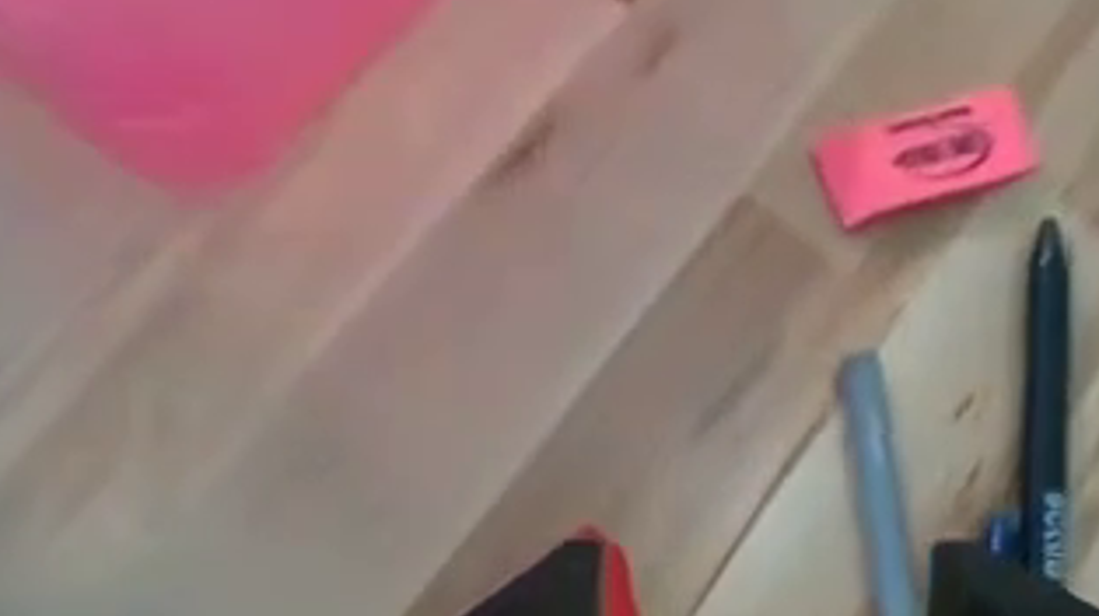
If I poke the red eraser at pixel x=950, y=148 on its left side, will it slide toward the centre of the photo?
no

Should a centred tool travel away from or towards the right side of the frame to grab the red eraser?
towards

